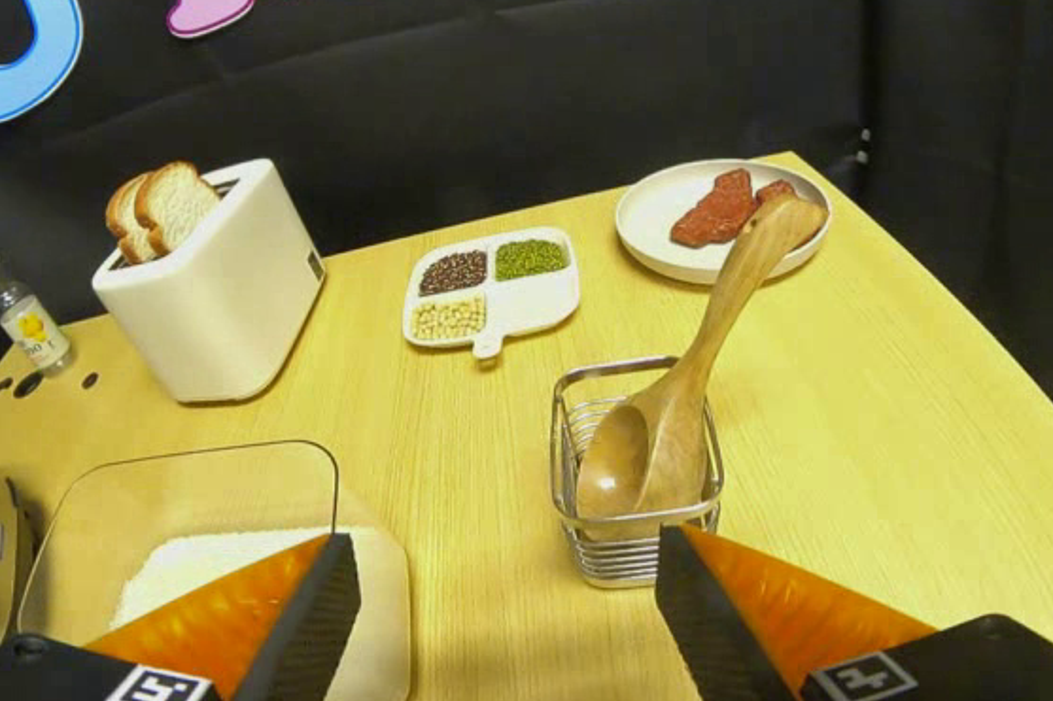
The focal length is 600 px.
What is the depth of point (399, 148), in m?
0.736
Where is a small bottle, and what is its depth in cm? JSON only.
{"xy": [19, 312], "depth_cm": 57.1}
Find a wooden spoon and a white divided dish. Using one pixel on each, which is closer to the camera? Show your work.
Wooden spoon: at (641, 463), depth ≈ 27.5 cm
White divided dish: at (534, 303), depth ≈ 50.6 cm
Comparison: 27.5 < 50.6
Closer: wooden spoon
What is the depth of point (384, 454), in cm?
40.9
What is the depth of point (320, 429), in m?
0.447
